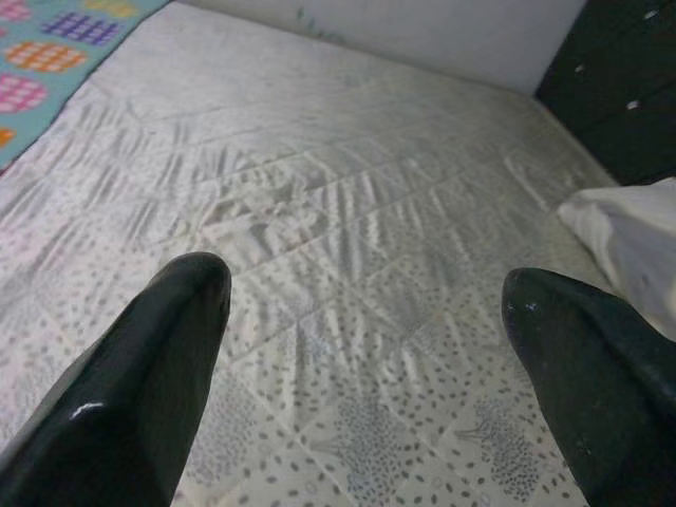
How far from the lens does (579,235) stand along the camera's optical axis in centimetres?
82.9

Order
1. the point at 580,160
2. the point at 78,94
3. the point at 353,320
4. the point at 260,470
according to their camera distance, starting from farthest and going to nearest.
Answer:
the point at 580,160 > the point at 78,94 > the point at 353,320 > the point at 260,470

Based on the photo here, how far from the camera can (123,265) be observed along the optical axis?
496 mm

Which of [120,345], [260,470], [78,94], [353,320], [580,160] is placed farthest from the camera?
[580,160]

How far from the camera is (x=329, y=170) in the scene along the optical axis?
766 mm

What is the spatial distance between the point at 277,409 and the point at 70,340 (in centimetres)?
21.1

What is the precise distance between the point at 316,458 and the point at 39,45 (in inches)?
35.58

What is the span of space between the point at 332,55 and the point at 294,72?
9.14 inches

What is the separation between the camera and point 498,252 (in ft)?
2.374

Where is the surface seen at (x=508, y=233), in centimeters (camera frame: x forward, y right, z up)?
(78.3, 30.3, 3.4)

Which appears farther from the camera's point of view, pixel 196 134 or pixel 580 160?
pixel 580 160

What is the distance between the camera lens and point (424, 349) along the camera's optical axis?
0.520m

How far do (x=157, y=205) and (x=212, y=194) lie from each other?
0.263ft

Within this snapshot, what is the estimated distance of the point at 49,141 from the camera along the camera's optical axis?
2.057 ft

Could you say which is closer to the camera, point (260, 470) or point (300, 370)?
point (260, 470)

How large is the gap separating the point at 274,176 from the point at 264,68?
1.528 feet

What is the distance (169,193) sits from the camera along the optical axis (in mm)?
607

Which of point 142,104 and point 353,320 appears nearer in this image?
point 353,320

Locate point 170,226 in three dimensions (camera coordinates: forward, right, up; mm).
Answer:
(562, -225, 34)

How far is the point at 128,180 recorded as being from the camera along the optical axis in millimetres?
608

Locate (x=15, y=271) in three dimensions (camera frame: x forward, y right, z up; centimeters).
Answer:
(45.4, -34.6, -2.1)

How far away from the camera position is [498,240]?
2.470 feet

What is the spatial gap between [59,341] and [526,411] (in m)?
0.500
